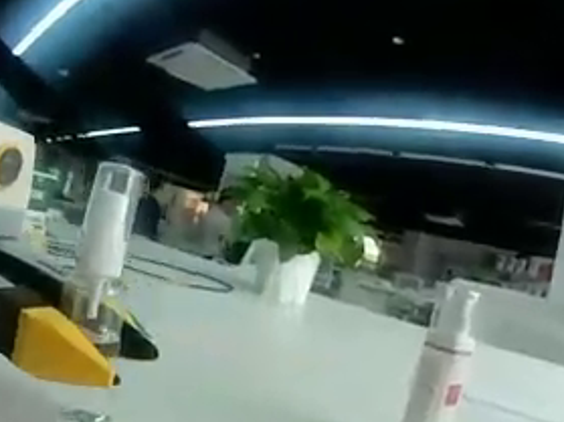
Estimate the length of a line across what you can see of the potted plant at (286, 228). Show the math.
Real span ~ 25.7 cm
Edge pixels: (252, 254), (338, 190)
Span in pixels = sqrt((338 - 252)**2 + (254 - 190)**2) = 107 px
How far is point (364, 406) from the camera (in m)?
0.366
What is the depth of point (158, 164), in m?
4.862
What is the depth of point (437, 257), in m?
5.232
